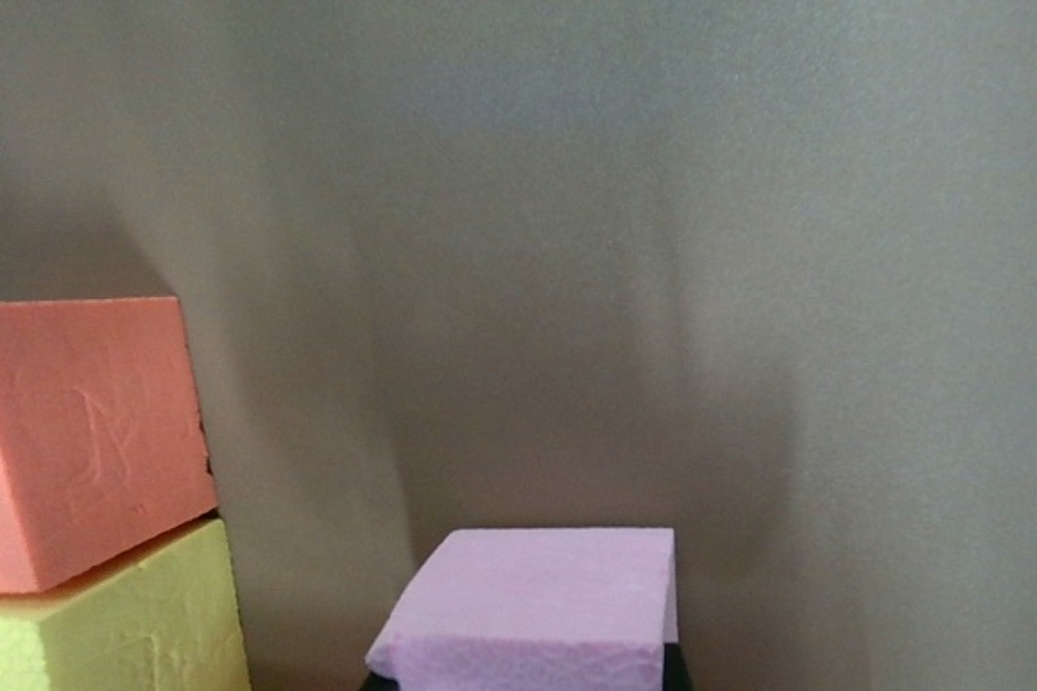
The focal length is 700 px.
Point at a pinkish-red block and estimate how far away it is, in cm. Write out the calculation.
Position in the image: (104, 469)
Edge pixels: (99, 301), (108, 559)
Apparent size = sqrt((108 - 99)^2 + (559 - 301)^2) = 258 px
Actual size: about 6.2 cm
Distance from the camera = focal length * actual size / apparent size = 700 * 6.2 / 258 = 16.8 cm
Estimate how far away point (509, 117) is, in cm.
16.5
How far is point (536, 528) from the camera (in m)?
0.184
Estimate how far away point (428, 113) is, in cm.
16.8
